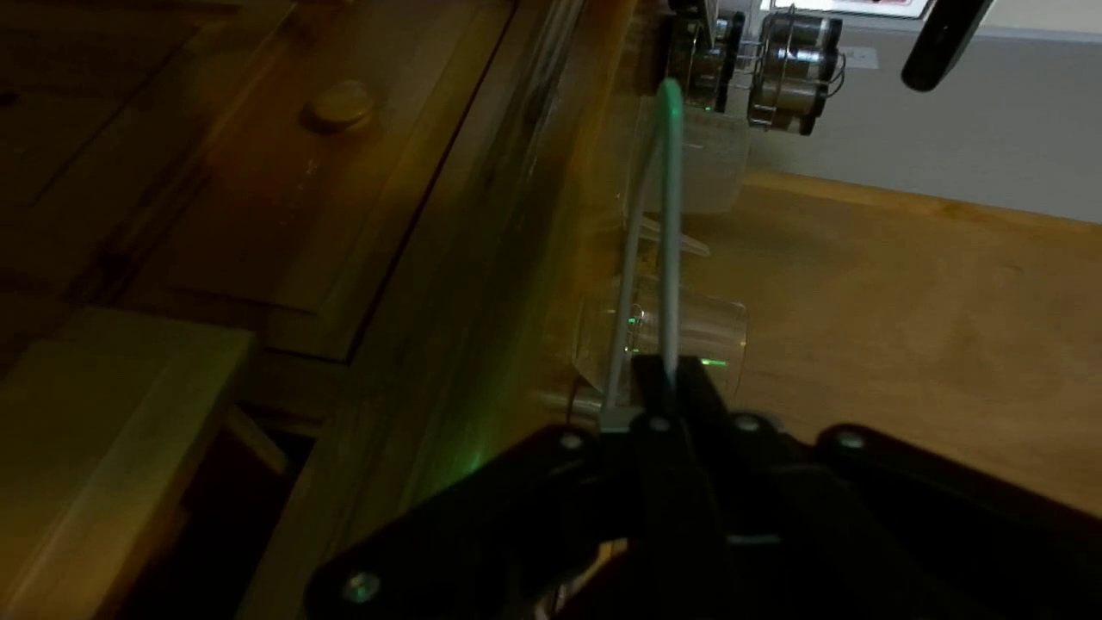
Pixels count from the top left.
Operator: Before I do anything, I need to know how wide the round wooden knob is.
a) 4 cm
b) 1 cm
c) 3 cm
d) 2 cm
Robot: a
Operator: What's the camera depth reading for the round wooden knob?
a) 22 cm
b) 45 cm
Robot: b
